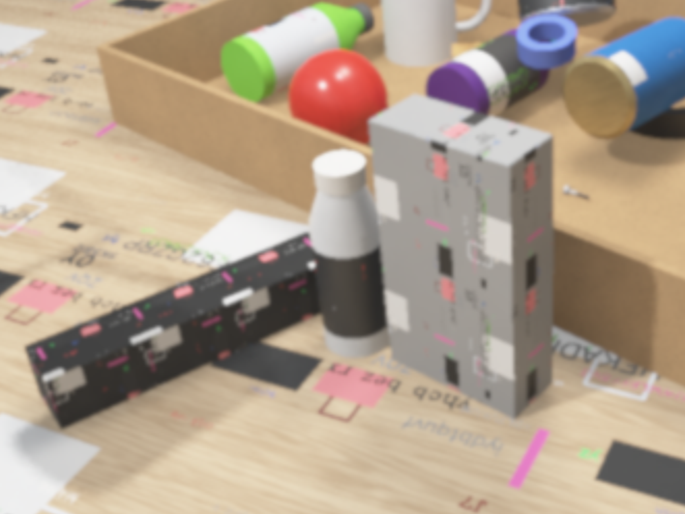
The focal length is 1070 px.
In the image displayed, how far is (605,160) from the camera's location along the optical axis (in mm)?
839

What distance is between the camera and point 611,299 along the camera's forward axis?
0.628 metres

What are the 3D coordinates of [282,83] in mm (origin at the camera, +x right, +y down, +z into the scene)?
(-54, -159, 982)

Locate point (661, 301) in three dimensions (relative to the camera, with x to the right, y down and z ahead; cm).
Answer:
(18.2, 2.5, 60.0)

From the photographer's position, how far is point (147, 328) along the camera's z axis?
654 mm

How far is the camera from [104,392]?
648 mm

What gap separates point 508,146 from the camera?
0.534 m

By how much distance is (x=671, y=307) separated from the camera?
596 mm

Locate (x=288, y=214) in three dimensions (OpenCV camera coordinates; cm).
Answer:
(-4.0, -3.3, 82.5)

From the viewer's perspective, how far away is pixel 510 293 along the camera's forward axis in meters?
0.561

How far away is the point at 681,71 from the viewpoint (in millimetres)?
806

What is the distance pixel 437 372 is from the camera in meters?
0.639
